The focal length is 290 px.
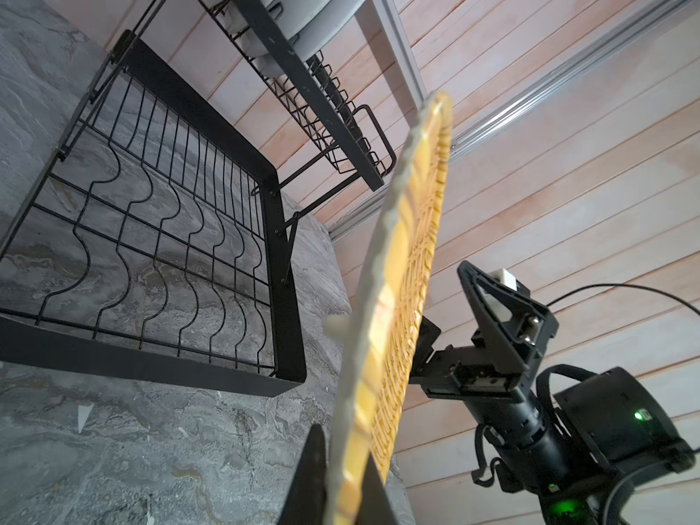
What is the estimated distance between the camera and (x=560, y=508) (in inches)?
9.60

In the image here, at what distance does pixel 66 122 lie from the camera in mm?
318

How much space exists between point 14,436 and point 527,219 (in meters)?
0.84

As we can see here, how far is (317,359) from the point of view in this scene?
20.58 inches

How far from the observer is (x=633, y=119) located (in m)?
0.66

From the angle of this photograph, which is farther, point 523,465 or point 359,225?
point 359,225

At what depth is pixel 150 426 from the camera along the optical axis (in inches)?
9.82

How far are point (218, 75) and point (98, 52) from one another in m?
0.17

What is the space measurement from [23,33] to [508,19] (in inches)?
30.74

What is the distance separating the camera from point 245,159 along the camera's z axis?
55.2 centimetres

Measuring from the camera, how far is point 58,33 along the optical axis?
1.203 feet

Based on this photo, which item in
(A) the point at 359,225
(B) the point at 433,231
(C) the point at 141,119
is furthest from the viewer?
(A) the point at 359,225

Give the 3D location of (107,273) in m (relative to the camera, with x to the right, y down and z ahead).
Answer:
(-0.241, 0.010, 0.279)

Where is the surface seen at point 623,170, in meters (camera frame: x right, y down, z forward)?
(0.562, -0.177, 0.643)

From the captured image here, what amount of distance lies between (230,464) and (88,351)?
0.608 feet

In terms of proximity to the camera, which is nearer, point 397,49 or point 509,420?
point 509,420

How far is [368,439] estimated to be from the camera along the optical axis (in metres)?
0.07

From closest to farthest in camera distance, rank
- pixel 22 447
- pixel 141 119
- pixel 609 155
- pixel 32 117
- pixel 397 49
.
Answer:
pixel 22 447 < pixel 32 117 < pixel 141 119 < pixel 397 49 < pixel 609 155

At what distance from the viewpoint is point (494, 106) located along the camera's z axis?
30.52 inches

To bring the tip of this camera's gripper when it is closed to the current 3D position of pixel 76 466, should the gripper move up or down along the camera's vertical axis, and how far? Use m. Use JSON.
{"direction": "down", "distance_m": 0.084}

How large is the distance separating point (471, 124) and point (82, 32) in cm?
80.1

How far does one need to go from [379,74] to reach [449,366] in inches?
22.73

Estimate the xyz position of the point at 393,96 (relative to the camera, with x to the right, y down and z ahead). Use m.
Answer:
(0.095, -0.346, 0.674)

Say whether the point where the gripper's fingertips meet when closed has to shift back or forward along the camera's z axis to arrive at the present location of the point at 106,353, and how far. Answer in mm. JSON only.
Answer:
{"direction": "forward", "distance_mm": 100}

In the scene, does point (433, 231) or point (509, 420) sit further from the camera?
point (509, 420)

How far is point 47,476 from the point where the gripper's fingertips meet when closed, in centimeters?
23.3

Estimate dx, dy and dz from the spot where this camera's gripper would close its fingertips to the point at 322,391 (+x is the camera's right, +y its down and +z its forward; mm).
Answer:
(-42, 150, 397)
